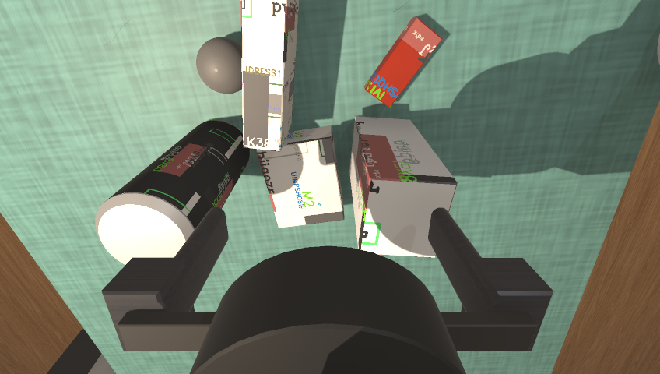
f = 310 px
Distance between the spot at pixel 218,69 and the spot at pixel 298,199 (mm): 117
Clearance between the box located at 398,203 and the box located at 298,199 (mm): 10
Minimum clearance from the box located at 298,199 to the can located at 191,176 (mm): 14
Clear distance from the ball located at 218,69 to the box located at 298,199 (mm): 44
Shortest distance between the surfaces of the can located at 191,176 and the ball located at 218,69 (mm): 28
